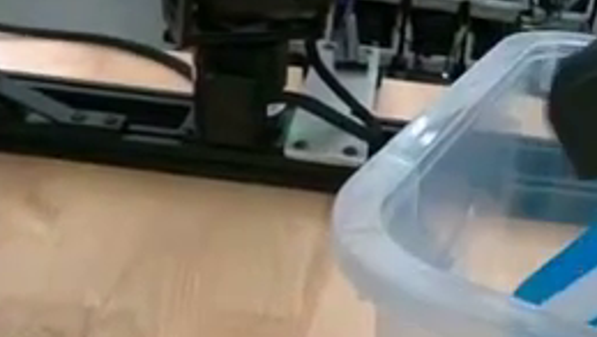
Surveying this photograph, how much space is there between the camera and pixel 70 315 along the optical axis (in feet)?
1.156

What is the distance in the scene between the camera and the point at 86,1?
293.9cm

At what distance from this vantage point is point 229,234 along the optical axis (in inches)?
16.37

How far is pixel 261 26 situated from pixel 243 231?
4.43 inches

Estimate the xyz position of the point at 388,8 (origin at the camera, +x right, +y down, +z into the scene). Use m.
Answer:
(0.259, -0.443, 2.150)

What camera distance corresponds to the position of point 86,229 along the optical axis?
0.414 metres

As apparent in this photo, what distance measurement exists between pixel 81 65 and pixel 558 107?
0.513m

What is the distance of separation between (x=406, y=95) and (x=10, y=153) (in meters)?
0.274

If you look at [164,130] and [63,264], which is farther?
[164,130]

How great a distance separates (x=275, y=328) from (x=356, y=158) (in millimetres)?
142

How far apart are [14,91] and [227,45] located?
0.138 meters

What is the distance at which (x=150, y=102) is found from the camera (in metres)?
0.505

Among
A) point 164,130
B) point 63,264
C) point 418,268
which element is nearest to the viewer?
point 418,268

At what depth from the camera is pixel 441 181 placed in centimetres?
20.5

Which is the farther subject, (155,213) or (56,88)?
(56,88)

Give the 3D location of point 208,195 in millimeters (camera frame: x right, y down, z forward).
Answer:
(-52, 17, 450)

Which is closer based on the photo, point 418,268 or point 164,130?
point 418,268

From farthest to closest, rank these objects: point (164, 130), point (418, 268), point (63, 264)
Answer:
point (164, 130)
point (63, 264)
point (418, 268)

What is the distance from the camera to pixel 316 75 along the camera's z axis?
0.514m

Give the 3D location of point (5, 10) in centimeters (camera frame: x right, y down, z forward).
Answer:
(-101.4, -53.9, 277.9)

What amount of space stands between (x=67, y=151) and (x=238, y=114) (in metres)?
0.110

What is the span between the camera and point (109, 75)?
0.574 meters

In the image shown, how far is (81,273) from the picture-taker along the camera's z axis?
38.0cm
